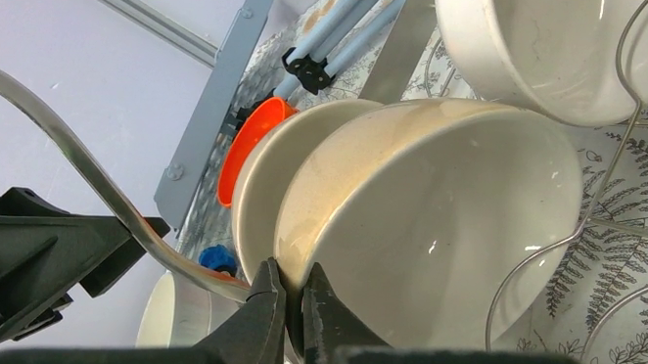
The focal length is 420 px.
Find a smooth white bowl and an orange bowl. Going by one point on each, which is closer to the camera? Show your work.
Smooth white bowl: pixel (185, 312), depth ≈ 34.0 cm
Orange bowl: pixel (274, 110), depth ≈ 39.3 cm
Compare the depths: 34.0 < 39.3
Closer to the camera: smooth white bowl
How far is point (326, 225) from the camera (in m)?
0.11
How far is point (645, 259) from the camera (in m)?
0.18
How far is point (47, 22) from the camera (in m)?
0.69
